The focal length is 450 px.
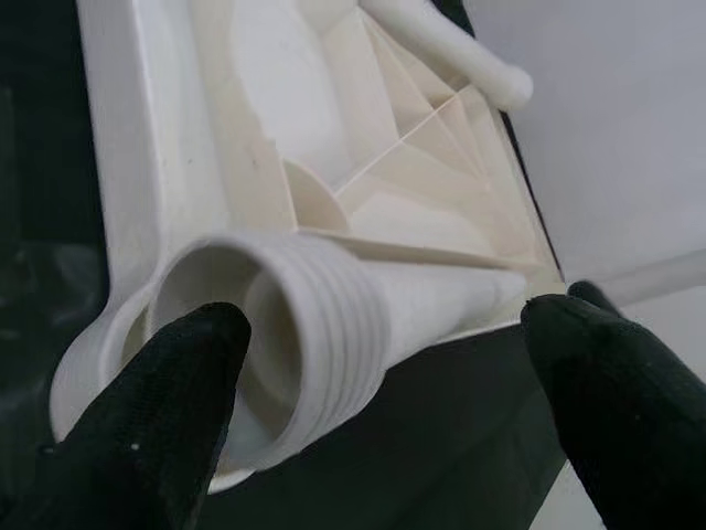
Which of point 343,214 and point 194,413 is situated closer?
point 194,413

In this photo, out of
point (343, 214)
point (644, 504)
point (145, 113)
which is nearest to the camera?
point (644, 504)

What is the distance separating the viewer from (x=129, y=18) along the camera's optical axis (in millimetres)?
146

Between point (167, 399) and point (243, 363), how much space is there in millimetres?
33

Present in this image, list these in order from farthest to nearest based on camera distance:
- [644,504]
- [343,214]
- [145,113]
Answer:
[343,214]
[145,113]
[644,504]

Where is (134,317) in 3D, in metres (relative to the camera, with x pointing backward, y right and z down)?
(-0.119, -0.058, 0.012)

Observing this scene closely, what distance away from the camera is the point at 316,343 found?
8.3 centimetres

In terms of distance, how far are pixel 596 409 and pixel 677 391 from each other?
1.3 centimetres

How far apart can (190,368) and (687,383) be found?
7.4 cm

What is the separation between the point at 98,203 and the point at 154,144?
34 mm

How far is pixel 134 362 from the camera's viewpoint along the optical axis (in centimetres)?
7.2

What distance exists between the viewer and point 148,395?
0.065 metres

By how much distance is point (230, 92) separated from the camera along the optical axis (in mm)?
185

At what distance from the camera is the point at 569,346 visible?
80 mm

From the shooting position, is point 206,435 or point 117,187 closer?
point 206,435

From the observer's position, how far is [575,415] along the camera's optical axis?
0.255 ft

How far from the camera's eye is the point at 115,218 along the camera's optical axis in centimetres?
14.4

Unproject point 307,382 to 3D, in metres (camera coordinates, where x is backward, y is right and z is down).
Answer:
(-0.083, -0.008, 0.021)

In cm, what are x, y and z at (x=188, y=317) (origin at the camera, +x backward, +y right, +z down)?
(-8.5, -3.1, 0.9)

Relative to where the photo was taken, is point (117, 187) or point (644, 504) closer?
point (644, 504)

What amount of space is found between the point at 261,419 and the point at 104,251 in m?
0.089

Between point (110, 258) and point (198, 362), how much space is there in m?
0.090

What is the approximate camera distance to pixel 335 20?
28.9cm
